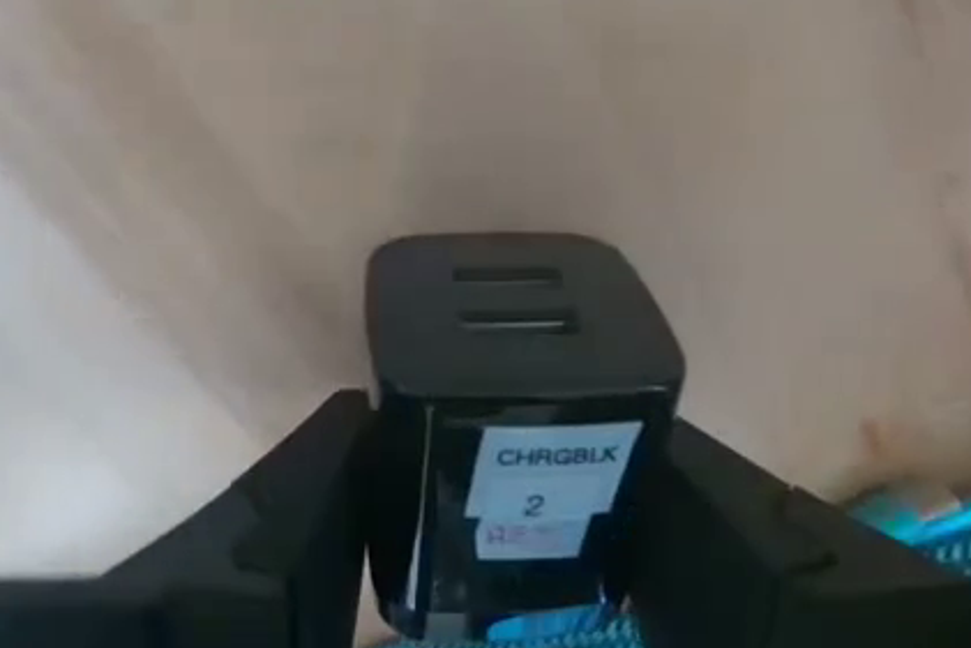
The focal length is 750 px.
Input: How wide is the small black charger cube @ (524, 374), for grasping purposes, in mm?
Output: It measures about 30 millimeters.
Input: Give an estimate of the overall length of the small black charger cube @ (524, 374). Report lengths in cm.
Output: I'd say 4.5 centimeters.
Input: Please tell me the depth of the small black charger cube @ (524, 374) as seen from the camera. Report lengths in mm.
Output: Looks like 73 millimeters.
